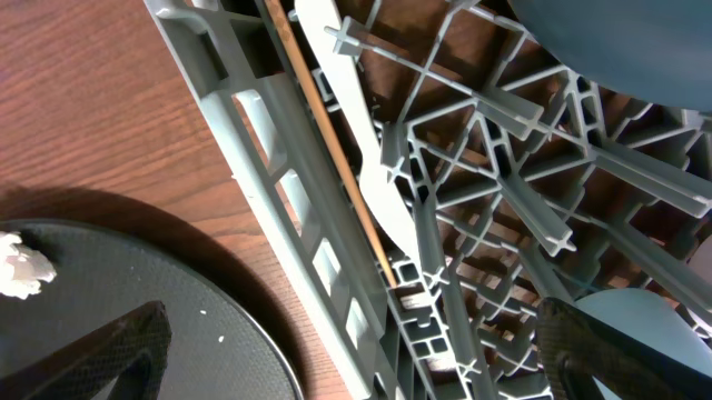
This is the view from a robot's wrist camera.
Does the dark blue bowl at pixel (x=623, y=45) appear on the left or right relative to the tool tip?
Right.
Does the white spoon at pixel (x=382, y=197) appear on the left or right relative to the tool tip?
Right.
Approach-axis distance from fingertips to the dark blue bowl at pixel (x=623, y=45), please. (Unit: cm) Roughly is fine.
Roughly 6 cm ahead of the tips.
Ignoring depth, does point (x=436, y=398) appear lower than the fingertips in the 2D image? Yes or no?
Yes.
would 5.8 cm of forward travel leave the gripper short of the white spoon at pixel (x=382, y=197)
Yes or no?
yes
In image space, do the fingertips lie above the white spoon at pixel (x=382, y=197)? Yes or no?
No.
